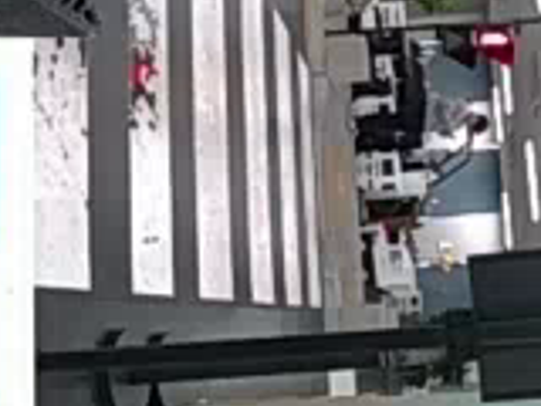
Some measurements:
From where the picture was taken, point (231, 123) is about 4.18 meters away.
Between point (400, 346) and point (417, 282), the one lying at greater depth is point (417, 282).
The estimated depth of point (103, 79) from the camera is 2.63 meters.
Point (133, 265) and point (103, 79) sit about 0.67 meters from each other.
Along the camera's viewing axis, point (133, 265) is 2.75 meters out.
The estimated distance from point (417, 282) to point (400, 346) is 5.36 meters.
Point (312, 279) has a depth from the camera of 6.25 meters.
